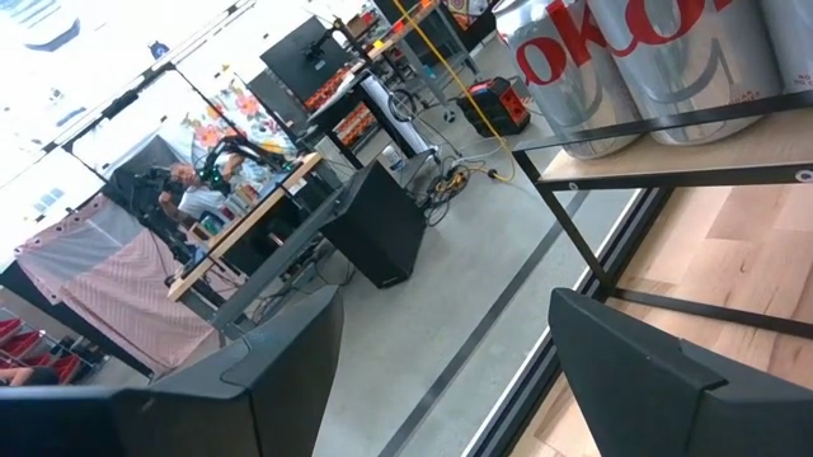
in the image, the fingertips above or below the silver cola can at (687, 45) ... Below.
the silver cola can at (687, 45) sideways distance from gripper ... 12.4 centimetres to the right.
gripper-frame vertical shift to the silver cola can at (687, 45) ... 7.3 centimetres up.
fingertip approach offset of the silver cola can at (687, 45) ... 12.1 centimetres.
